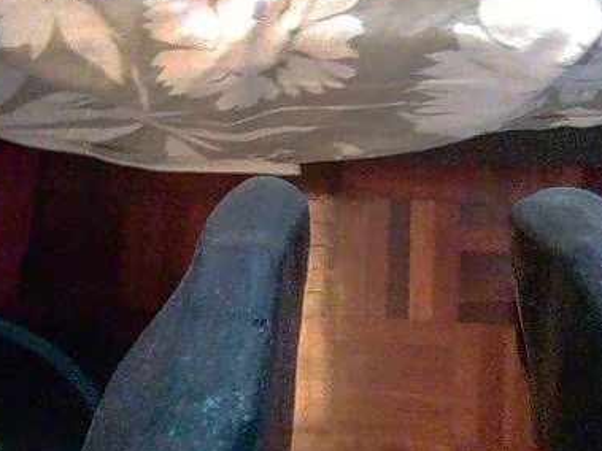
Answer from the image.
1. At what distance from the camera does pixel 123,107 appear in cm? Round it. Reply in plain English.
Pixel 123,107 lies at roughly 34 cm from the camera.
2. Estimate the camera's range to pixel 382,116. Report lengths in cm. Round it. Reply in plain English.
From the lens, pixel 382,116 is about 35 cm away.
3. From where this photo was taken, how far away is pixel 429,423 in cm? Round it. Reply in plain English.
The depth of pixel 429,423 is 70 cm.
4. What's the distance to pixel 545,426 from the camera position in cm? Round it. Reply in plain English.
Pixel 545,426 has a depth from the camera of 9 cm.
